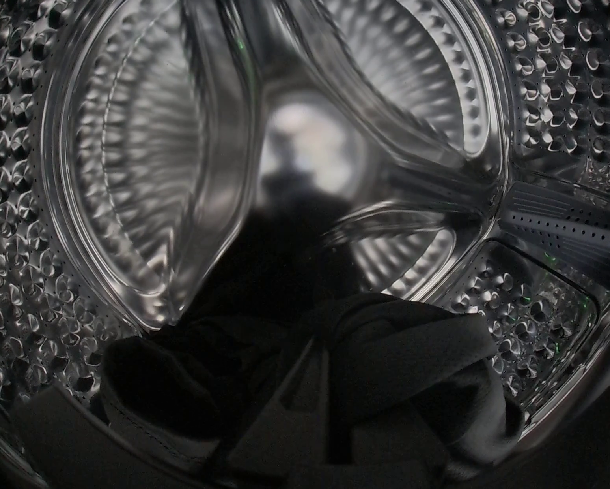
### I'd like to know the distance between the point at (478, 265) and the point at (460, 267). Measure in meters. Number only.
0.026

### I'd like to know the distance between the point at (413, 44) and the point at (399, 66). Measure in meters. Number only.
0.036

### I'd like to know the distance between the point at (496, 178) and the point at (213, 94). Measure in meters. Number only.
0.307

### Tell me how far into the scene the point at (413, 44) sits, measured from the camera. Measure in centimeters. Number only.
11.3

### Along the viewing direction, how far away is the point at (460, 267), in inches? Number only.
9.3

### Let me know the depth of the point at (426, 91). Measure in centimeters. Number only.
13.4

